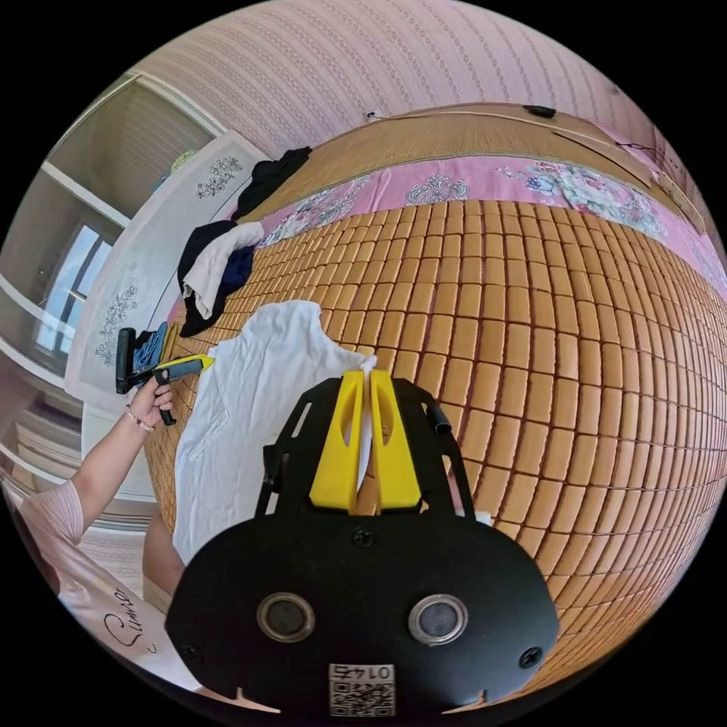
Determine whether the spot at pixel 268,354 is positioned farther from the camera than the spot at pixel 553,332. Return a boolean.
True
Tell me the distance between the spot at pixel 212,214 and the spot at pixel 268,354. [cm] Reply in plain English.
About 123.2 cm apart.
The spot at pixel 181,338 vs the spot at pixel 502,326: is the first one nearer the camera? Return a boolean.
False
